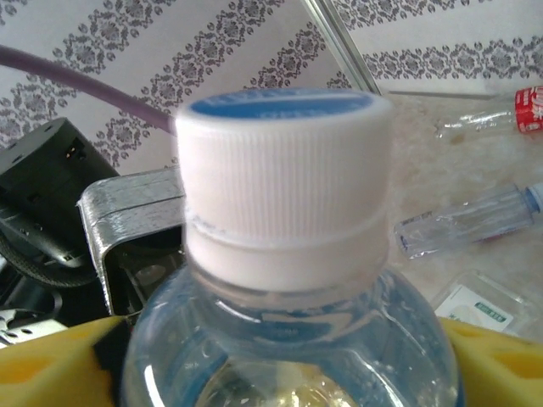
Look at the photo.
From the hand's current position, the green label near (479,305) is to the right.
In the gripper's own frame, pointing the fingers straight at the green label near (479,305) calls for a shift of 8 inches to the right and 7 inches down.
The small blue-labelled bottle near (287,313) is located 1 inch from the end effector's fingertips.
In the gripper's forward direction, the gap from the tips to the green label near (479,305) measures 8 inches.
